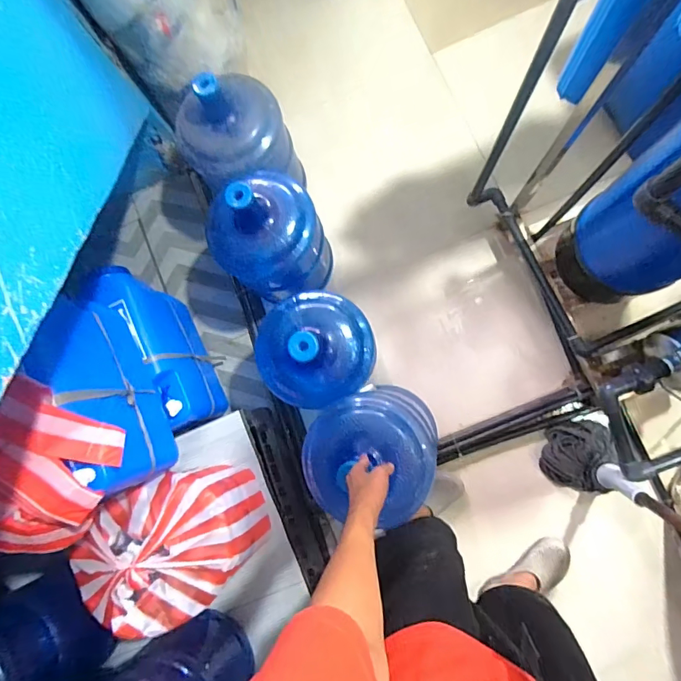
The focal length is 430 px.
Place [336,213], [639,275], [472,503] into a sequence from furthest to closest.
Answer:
[336,213] → [472,503] → [639,275]

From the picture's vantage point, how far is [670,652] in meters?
1.096

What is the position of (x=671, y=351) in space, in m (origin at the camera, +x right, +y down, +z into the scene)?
(0.726, 0.024, 0.949)

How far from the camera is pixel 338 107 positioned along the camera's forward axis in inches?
55.73

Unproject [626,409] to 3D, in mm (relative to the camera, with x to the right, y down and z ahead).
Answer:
(759, 183, 1149)

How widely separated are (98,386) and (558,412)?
1.098 metres

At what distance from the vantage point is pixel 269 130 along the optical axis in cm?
100.5

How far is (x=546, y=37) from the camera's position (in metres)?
0.651

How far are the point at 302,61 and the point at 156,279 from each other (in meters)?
0.846

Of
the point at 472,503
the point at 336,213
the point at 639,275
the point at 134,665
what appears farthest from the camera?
the point at 336,213

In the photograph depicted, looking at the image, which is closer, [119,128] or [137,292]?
[119,128]

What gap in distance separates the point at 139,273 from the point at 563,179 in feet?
4.114

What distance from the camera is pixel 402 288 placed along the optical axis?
132.5 centimetres

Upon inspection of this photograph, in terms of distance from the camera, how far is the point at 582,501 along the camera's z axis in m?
1.149

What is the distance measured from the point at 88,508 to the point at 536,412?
3.480 feet

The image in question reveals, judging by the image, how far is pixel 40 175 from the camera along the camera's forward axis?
0.550 meters

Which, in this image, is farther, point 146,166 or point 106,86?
point 146,166

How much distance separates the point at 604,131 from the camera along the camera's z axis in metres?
1.046

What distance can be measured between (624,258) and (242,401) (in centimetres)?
104.7

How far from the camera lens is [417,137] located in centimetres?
137.0

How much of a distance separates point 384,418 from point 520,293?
647 mm

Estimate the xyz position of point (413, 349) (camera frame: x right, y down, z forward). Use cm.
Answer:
(22.7, 2.8, 134.7)
